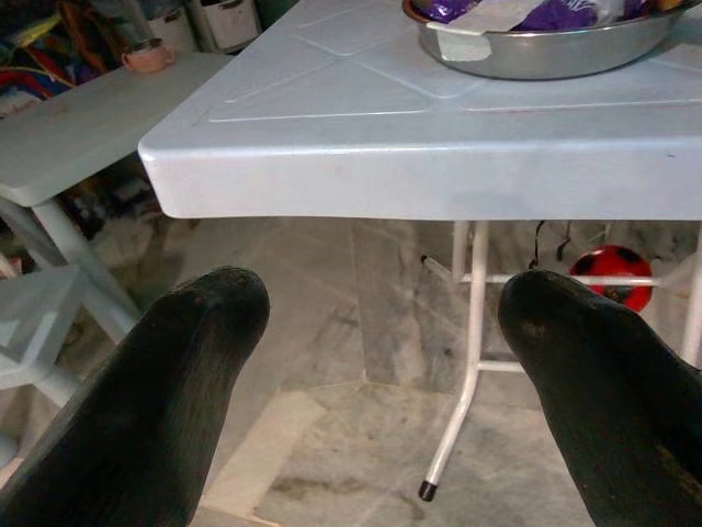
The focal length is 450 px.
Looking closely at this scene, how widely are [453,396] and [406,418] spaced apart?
0.348 ft

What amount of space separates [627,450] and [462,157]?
158mm

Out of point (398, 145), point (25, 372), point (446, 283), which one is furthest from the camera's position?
point (446, 283)

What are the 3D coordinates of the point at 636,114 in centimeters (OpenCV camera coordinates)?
(12.8, -6.7, 20.2)

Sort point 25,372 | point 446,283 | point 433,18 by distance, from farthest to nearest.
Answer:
point 446,283 > point 25,372 > point 433,18

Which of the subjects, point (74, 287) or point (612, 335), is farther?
point (74, 287)

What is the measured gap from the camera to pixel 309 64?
0.33m

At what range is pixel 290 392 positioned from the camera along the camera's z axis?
97.6cm

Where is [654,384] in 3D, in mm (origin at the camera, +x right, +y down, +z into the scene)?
(41, 17, 61)

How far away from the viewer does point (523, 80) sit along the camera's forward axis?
0.25 m

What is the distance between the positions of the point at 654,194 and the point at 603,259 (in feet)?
3.18

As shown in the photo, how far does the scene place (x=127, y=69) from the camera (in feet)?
4.19

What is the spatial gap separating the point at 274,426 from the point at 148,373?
3.065 ft

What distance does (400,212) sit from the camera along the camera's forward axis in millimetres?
221

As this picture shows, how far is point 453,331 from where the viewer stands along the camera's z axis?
1.02m

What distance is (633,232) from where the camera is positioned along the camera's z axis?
1.19 m

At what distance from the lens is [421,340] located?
1014 millimetres

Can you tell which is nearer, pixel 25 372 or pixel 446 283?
pixel 25 372

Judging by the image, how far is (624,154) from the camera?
185 millimetres

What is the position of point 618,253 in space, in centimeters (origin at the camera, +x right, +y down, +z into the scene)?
(62.1, -2.2, 105.2)

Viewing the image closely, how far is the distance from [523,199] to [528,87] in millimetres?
81

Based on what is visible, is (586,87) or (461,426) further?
(461,426)

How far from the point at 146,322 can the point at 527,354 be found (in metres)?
0.07
